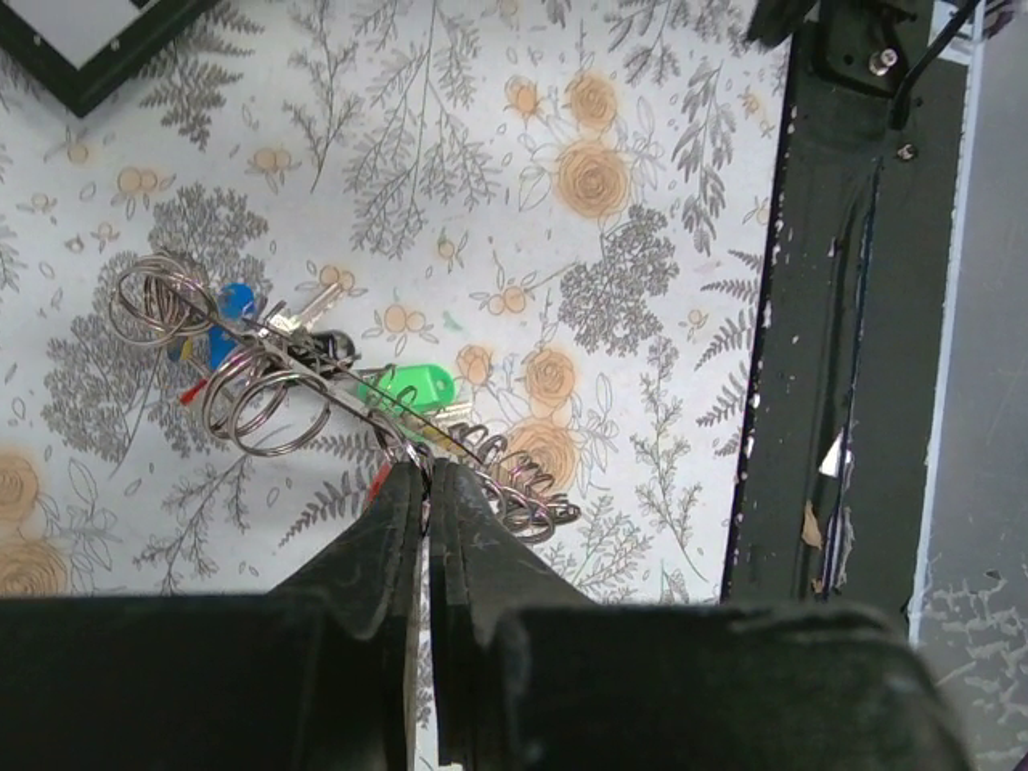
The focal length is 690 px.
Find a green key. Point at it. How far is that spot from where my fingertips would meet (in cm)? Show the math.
Where the fingertips would meet: pixel (436, 480), depth ≈ 14.9 cm
Green key: pixel (426, 378), depth ≈ 32.8 cm
Forward = object depth - fingertip depth = 32.8 - 14.9 = 17.9 cm
Right of the fingertips ≈ -0.7 cm
Down from the fingertips ≈ -2.6 cm
Total distance = sqrt(forward^2 + right^2 + down^2) = sqrt(17.9^2 + (-0.7)^2 + (-2.6)^2) = 18.1 cm
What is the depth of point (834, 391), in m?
0.388
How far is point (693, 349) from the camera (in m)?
0.369
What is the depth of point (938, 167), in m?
0.411
